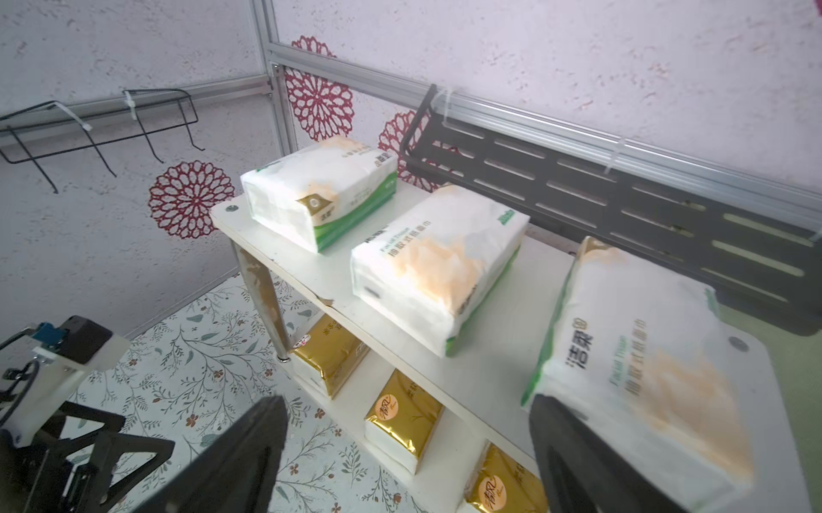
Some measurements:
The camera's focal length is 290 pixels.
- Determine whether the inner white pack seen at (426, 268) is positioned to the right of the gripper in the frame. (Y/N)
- Y
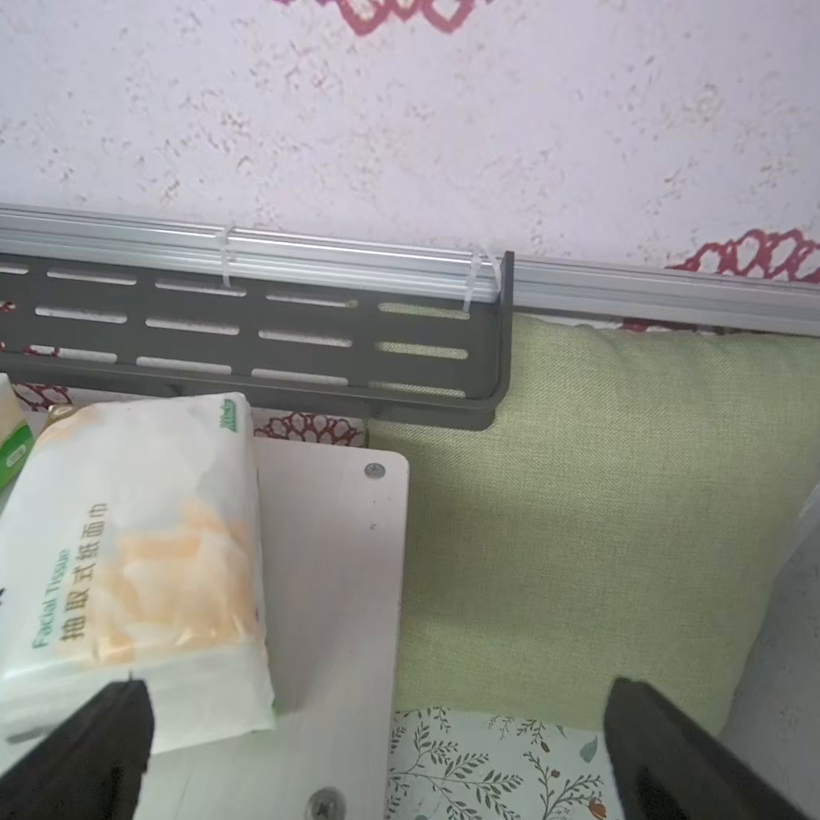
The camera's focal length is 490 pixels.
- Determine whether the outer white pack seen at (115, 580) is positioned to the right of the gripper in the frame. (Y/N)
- N
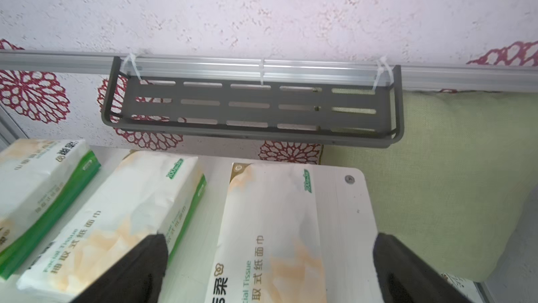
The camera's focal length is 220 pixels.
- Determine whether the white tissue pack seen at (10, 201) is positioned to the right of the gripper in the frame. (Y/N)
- N
